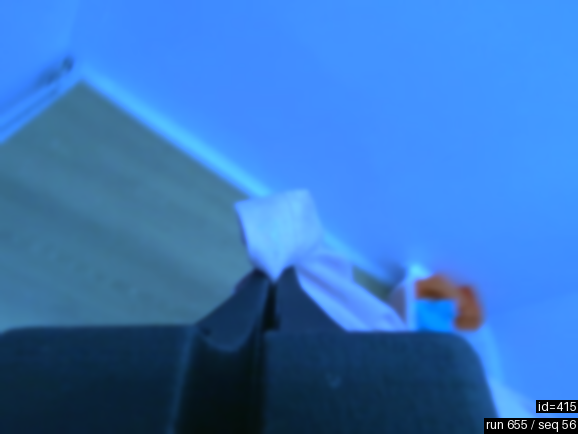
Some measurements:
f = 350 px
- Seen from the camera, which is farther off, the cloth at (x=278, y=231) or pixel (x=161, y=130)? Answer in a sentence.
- Depth comparison of the cloth at (x=278, y=231) and pixel (x=161, y=130): the farther is pixel (x=161, y=130).
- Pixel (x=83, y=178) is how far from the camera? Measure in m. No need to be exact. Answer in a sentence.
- The distance between the camera and pixel (x=83, y=178) comes out to 0.54 metres.
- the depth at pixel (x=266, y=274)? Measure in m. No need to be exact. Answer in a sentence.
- Pixel (x=266, y=274) sits 0.12 metres from the camera.
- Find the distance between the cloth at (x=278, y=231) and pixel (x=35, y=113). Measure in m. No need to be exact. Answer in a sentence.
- Measured in 3D, the distance from the cloth at (x=278, y=231) to pixel (x=35, y=113) is 0.60 metres.
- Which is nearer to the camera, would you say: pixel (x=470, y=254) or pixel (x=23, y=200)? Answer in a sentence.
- In the depth comparison of pixel (x=470, y=254) and pixel (x=23, y=200), the closer one is pixel (x=23, y=200).
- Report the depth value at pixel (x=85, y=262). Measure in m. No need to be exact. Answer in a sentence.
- Pixel (x=85, y=262) sits 0.48 metres from the camera.
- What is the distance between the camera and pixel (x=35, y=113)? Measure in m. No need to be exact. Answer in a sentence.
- Relative to the camera, pixel (x=35, y=113) sits at a depth of 0.54 metres.
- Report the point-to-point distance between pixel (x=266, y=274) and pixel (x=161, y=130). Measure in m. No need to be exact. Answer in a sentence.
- The segment joining pixel (x=266, y=274) and pixel (x=161, y=130) has a length of 0.65 metres.
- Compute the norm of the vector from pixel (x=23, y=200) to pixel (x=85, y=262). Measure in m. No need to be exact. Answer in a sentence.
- Measured in 3D, the distance from pixel (x=23, y=200) to pixel (x=85, y=262) is 0.12 metres.
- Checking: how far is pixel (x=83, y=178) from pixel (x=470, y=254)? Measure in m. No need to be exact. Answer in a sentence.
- The distance of pixel (x=83, y=178) from pixel (x=470, y=254) is about 0.82 metres.
